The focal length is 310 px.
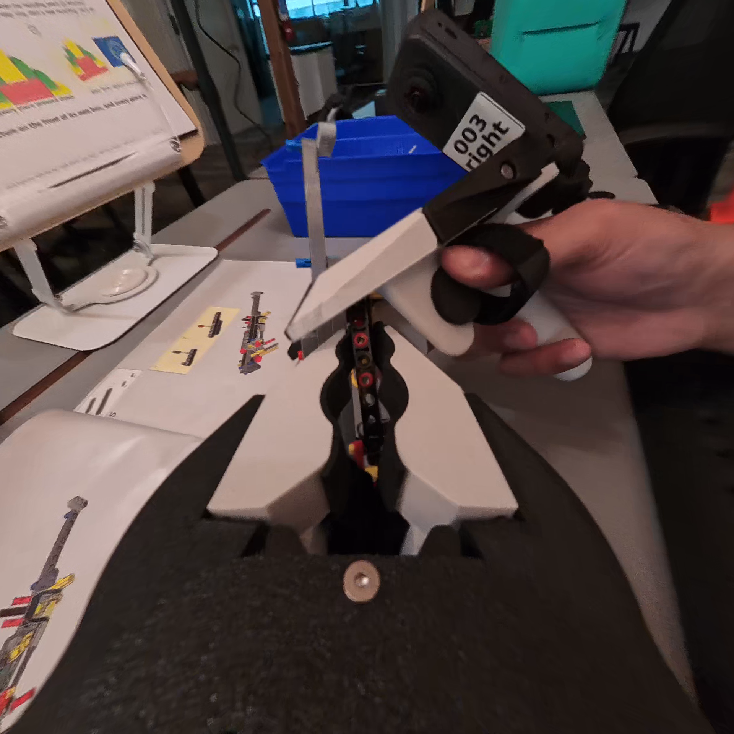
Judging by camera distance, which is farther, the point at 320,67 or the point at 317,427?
the point at 320,67

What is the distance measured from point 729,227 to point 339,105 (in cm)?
77.4

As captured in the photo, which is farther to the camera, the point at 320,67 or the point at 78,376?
the point at 320,67

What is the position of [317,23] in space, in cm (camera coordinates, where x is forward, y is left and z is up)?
(475.3, 77.0, 530.2)

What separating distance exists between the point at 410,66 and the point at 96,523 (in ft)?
1.063

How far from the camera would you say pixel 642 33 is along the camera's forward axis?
4016 mm

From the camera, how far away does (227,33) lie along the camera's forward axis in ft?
14.087

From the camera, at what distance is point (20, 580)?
0.183 meters

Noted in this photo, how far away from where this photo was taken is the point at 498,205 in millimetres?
121

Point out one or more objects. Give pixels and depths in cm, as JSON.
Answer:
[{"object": "white stand", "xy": [105, 188], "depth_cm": 29.7}, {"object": "long grey beam", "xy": [314, 198], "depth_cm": 13.8}, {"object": "open instruction booklet", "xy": [206, 357], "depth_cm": 30.2}, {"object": "blue bin", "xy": [365, 179], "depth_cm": 37.7}]

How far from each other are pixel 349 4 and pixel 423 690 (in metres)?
7.472

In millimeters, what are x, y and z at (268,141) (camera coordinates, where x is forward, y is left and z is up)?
(3989, 1270, 2924)

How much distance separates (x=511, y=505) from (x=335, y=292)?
81 millimetres

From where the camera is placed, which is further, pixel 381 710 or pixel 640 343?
pixel 640 343

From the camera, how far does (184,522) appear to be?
62mm

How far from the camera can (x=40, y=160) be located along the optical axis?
26.7 cm

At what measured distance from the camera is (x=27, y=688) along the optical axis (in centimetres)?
15.1

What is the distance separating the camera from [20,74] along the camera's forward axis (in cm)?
26.3
